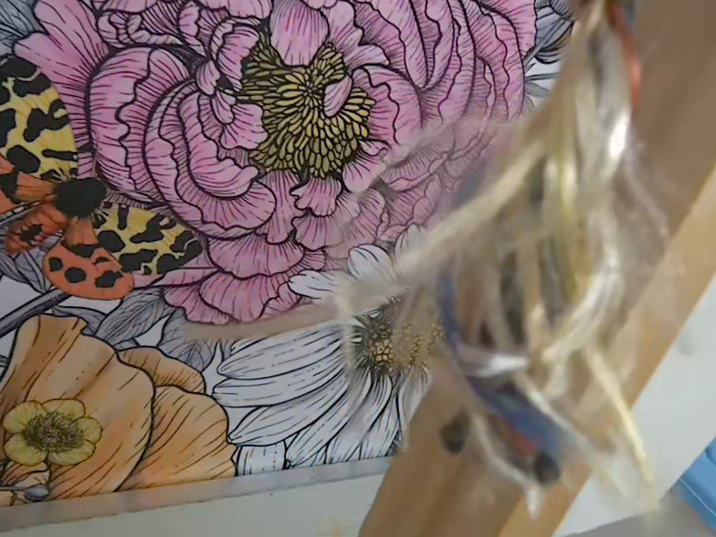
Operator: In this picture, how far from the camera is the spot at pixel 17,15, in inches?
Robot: 14.4 in from the camera.
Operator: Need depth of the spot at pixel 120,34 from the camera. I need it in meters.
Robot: Depth: 0.386 m.
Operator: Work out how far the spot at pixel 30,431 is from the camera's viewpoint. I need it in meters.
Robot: Looks like 0.492 m.
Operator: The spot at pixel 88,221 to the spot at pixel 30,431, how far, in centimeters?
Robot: Estimated: 15.8 cm.
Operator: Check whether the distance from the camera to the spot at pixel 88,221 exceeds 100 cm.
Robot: no
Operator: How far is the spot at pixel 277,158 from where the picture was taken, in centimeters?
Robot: 45.5 cm, roughly.
